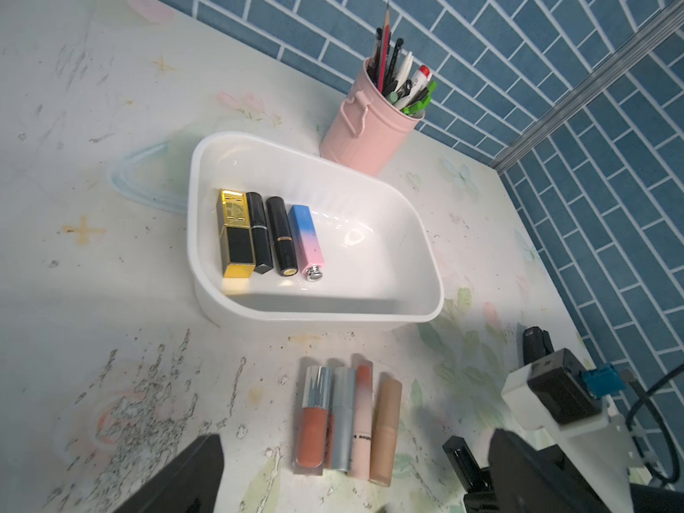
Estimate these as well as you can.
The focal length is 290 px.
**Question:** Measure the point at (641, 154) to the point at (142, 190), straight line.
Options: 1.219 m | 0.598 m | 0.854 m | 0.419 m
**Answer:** 0.854 m

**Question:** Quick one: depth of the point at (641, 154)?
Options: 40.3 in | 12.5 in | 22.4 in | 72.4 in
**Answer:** 22.4 in

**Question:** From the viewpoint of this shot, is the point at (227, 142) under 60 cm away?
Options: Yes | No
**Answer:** Yes

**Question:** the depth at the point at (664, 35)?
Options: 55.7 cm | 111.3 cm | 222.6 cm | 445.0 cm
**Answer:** 55.7 cm

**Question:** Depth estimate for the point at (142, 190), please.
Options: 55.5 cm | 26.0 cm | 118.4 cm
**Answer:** 26.0 cm

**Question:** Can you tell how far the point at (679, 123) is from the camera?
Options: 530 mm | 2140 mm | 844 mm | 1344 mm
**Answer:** 530 mm

